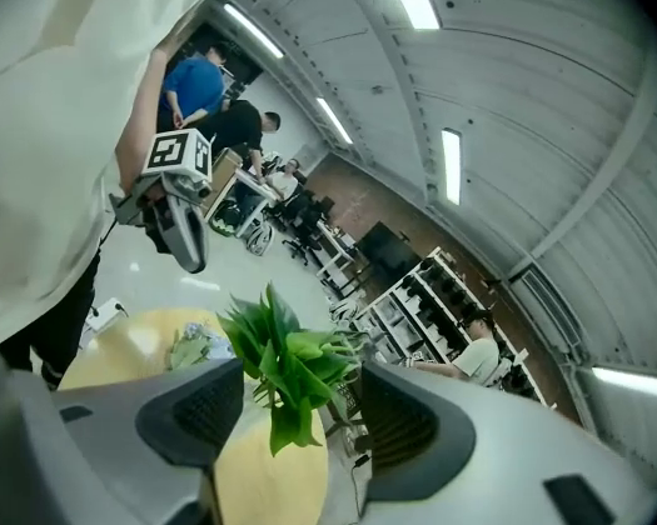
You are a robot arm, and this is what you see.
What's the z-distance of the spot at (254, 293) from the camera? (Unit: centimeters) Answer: 192.4 cm.
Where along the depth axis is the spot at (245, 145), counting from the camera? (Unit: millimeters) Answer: 1845 mm.
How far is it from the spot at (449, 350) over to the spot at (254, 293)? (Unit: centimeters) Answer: 280.5 cm.
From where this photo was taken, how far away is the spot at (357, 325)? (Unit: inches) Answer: 124.0 in.
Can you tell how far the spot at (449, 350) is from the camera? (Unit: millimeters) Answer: 2429 mm.
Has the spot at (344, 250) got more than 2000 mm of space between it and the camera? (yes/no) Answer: Yes.
